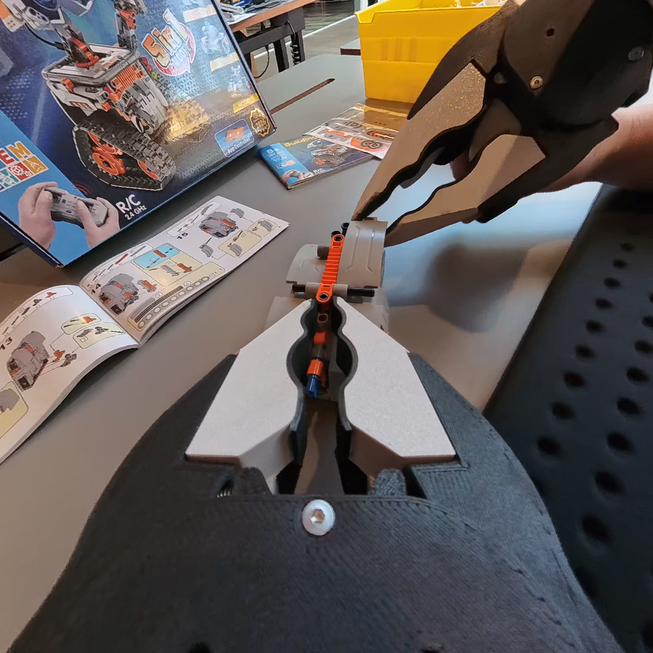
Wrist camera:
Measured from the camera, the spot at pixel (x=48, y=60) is 24 centimetres away.
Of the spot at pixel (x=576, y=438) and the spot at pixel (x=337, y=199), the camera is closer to the spot at pixel (x=576, y=438).
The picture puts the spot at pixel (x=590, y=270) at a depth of 19 centimetres.
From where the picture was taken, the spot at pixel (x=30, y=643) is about 4 centimetres away.
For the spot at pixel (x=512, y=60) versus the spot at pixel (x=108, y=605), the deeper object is the spot at pixel (x=512, y=60).
